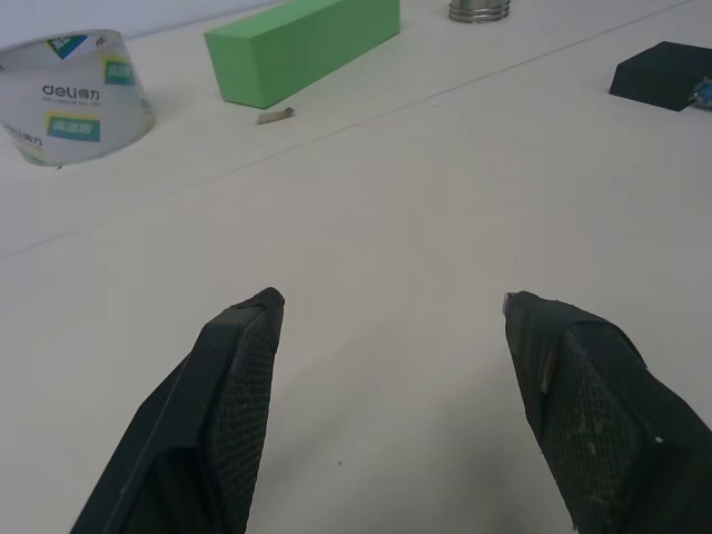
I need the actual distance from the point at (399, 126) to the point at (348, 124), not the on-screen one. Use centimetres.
4 cm
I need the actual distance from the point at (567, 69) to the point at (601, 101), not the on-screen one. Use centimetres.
6 cm
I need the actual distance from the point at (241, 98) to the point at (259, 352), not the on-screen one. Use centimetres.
30 cm
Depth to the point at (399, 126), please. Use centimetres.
28 cm
